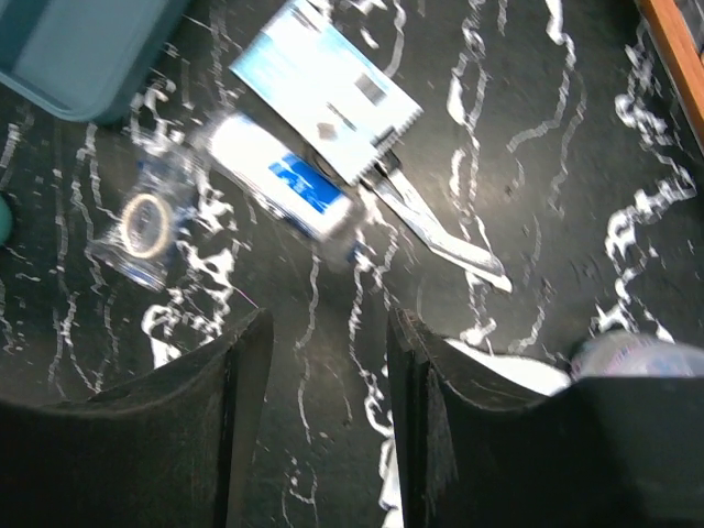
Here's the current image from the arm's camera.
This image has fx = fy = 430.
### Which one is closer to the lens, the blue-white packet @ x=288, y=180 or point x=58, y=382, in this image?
blue-white packet @ x=288, y=180

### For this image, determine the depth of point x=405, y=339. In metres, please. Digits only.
0.11

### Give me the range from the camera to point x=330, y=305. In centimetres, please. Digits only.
26

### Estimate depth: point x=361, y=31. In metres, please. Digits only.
0.25

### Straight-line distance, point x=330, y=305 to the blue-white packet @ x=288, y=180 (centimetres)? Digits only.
8

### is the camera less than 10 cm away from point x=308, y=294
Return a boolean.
False

